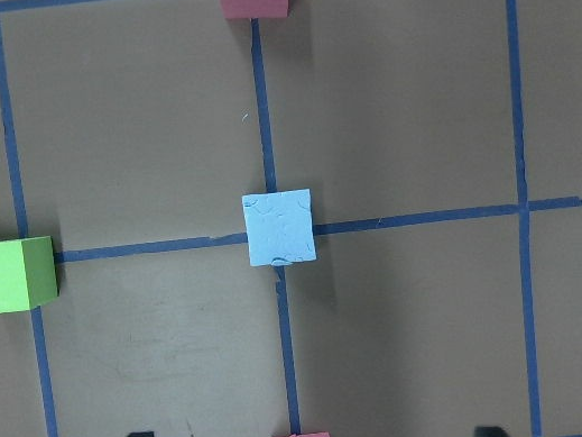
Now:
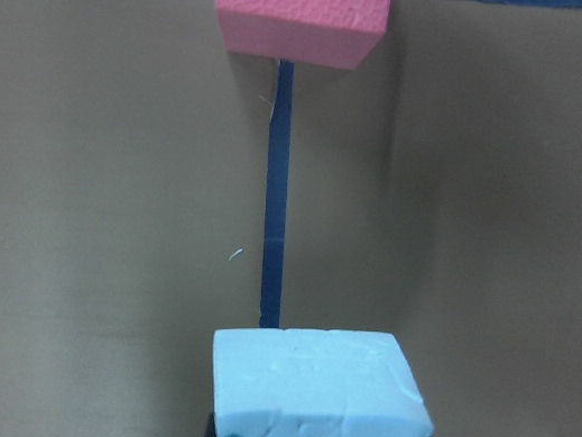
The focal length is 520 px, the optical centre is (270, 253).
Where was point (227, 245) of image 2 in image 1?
[239, 113]
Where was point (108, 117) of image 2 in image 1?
[173, 60]
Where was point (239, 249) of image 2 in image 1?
[246, 114]
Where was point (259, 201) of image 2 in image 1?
[252, 89]
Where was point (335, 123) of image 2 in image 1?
[282, 44]
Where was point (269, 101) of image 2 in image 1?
[249, 39]
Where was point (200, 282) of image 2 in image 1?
[229, 134]
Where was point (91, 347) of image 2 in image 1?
[181, 177]
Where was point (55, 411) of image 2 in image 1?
[167, 213]
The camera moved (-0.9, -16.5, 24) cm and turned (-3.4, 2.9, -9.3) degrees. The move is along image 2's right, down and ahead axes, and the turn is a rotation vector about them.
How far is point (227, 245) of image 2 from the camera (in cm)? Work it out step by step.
Match in image 1: (239, 113)
Lens distortion: small
Corrected for the turn = (239, 113) rotated by (3.4, -2.9, 9.3) degrees = (238, 74)
Shift in y = 74 - 245 = -171 px
Pixels from centre = 74 - 253 = -179 px
Depth = (focal length × move down - pixels from centre × move ahead) / shift = (520 × (-16.5) - (-179) × 24) / (-171) = (-8580 - (-4296)) / (-171) = -4284 / (-171) = 25.1 cm
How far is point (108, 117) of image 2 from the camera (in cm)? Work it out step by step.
Match in image 1: (173, 60)
Lens distortion: small
Corrected for the turn = (173, 60) rotated by (3.4, -2.9, 9.3) degrees = (179, 6)
Shift in y = 6 - 117 = -111 px
Pixels from centre = 6 - 253 = -247 px
Depth = (focal length × move down - pixels from centre × move ahead) / shift = (520 × (-16.5) - (-247) × 24) / (-111) = (-8580 - (-5928)) / (-111) = -2652 / (-111) = 23.9 cm
